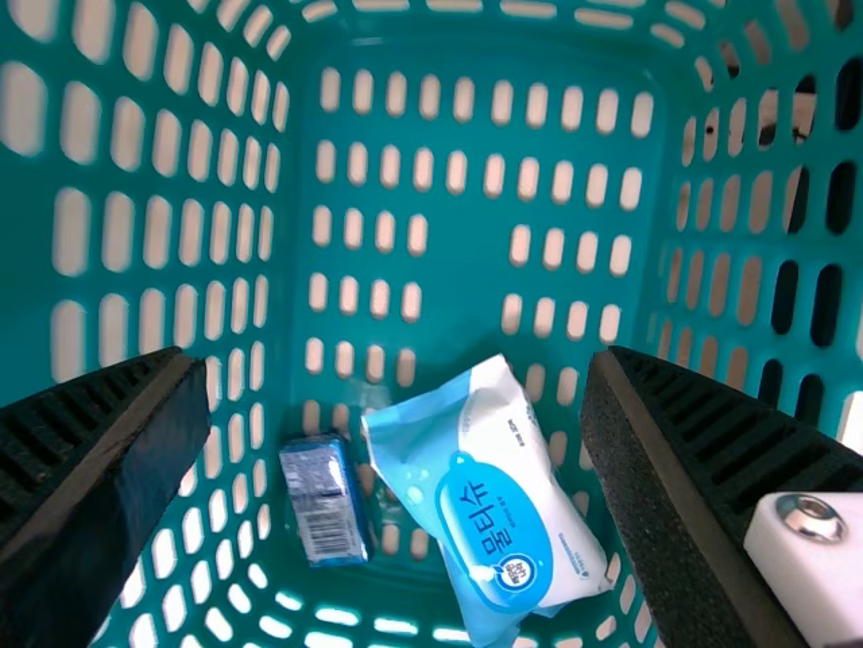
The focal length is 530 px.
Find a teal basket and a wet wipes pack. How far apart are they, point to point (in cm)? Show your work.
Teal basket: at (345, 199), depth ≈ 28.8 cm
Wet wipes pack: at (460, 452), depth ≈ 25.5 cm
Difference across the image ≈ 14.4 cm
Depth difference = 28.8 − 25.5 = 3.3 cm
Distance = √(difference across the image² + depth difference²) = √(14.4² + 3.3²) = 14.8 cm
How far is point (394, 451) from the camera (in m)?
0.264
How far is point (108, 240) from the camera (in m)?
0.169
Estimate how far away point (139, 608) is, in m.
0.207
